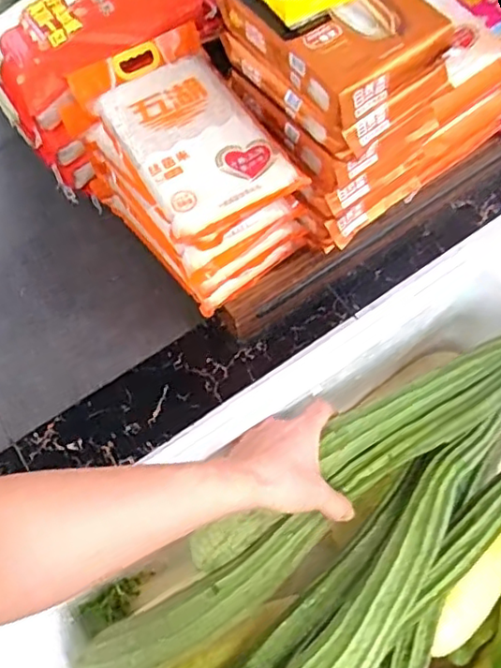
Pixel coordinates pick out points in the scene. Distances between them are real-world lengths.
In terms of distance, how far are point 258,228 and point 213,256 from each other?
4.21 inches

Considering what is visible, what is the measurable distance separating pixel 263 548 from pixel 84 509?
0.217m

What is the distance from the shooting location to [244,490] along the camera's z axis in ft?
1.504

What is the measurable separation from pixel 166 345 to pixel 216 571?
0.934m

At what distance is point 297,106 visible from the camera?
3.674 ft

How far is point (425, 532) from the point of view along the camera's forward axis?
51.1cm

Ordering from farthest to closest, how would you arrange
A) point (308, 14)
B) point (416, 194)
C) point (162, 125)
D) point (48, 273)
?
1. point (48, 273)
2. point (416, 194)
3. point (162, 125)
4. point (308, 14)

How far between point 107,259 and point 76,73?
45.1 cm

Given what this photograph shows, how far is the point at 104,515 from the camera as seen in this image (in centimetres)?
38.5

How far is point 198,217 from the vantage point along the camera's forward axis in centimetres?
106.4

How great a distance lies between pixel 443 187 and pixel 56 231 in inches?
38.61

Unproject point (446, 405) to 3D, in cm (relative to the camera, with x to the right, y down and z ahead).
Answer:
(16.9, 6.2, 54.0)

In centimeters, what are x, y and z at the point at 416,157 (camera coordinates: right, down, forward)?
(34.2, -36.4, 127.9)

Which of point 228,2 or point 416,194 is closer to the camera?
point 228,2

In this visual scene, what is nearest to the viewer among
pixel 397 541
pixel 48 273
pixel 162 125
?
pixel 397 541

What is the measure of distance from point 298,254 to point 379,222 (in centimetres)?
19.7

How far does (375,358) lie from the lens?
24.72 inches

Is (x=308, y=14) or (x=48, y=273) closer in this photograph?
(x=308, y=14)

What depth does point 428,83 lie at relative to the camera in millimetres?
1106

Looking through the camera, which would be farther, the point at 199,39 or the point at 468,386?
the point at 199,39

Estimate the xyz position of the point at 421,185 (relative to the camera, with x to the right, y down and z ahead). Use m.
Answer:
(0.394, -0.341, 1.425)

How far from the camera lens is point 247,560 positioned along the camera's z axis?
1.799 ft

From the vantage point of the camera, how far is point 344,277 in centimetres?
147.4
